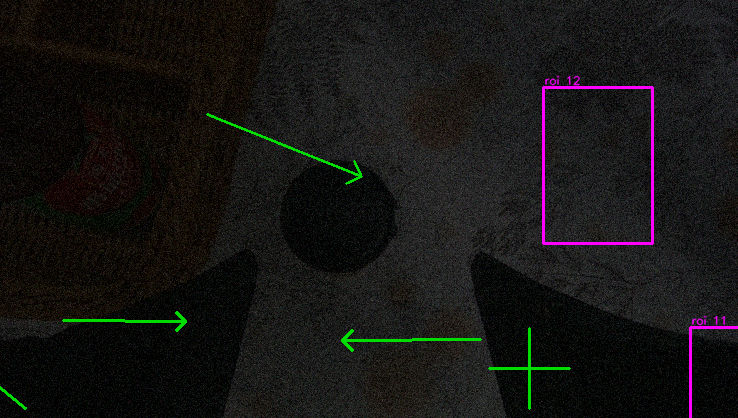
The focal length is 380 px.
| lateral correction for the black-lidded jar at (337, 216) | 1 cm left |
